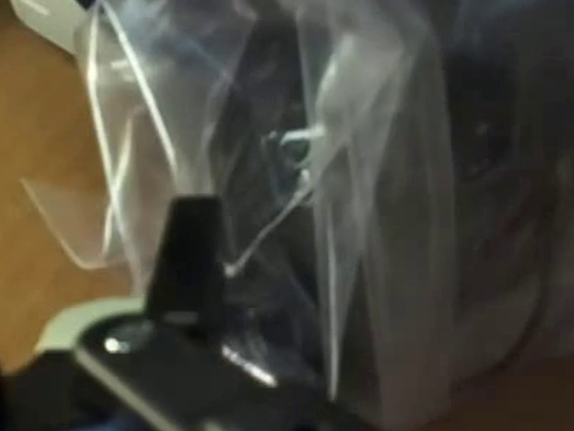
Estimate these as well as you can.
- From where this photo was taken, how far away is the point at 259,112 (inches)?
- about 7.6 in
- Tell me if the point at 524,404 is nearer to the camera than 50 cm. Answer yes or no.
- yes
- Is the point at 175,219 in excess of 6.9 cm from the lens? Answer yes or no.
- yes
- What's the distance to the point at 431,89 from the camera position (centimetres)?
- about 18.3 cm
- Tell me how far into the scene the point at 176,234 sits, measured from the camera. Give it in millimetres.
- about 144 mm
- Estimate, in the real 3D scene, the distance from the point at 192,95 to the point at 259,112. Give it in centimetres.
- about 1.3 cm
